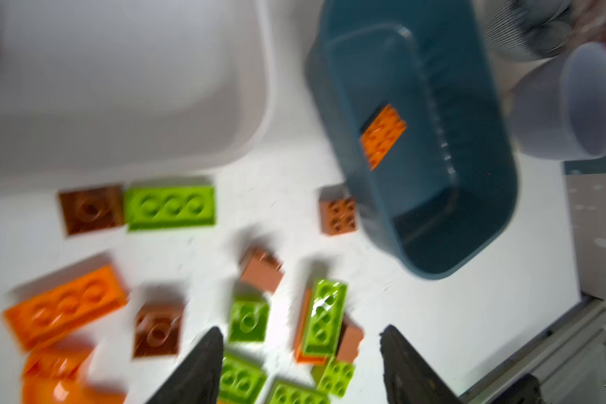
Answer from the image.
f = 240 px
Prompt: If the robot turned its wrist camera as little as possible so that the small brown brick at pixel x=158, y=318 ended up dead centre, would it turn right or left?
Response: Left

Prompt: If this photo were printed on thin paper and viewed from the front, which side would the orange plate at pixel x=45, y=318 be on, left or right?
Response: Left

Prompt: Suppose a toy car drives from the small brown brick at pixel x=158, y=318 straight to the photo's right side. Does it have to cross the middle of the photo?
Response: Yes

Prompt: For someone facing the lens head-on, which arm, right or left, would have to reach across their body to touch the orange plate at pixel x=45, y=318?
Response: Left

